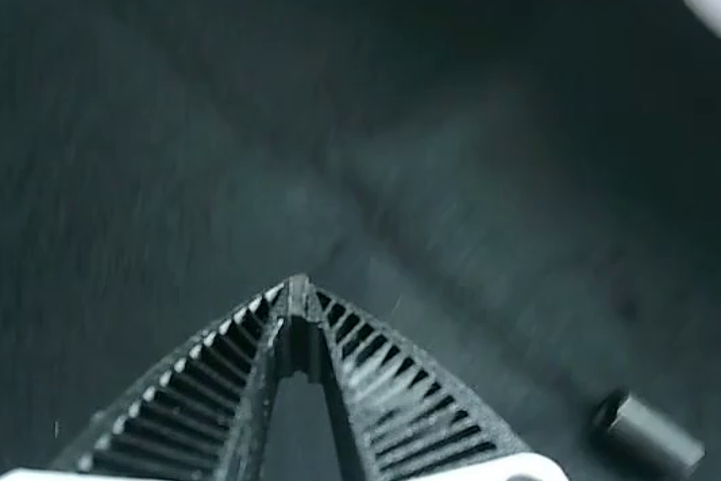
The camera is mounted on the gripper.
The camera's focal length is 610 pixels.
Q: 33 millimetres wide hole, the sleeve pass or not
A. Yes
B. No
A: A.
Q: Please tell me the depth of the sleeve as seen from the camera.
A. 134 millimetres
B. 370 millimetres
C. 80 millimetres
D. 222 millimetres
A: D.
